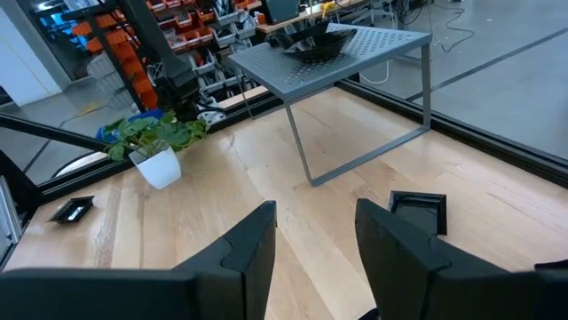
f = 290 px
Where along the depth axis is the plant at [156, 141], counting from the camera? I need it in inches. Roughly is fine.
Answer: approximately 20 inches
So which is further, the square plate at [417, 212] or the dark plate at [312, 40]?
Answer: the dark plate
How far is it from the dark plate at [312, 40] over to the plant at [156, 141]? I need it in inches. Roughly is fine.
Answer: approximately 13 inches
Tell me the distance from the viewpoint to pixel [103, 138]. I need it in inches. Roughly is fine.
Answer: approximately 24 inches
